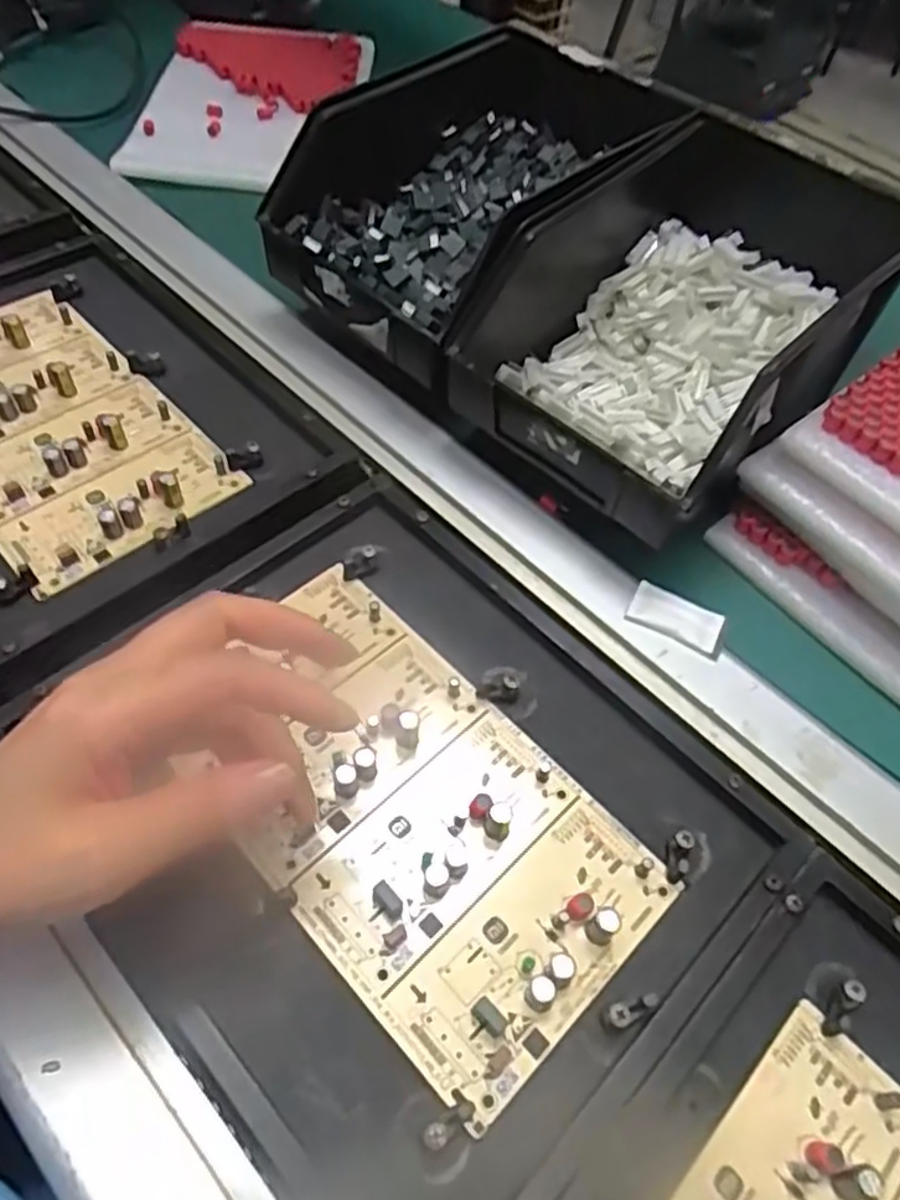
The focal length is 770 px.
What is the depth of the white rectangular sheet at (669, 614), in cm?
38.9
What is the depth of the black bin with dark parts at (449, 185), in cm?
49.3
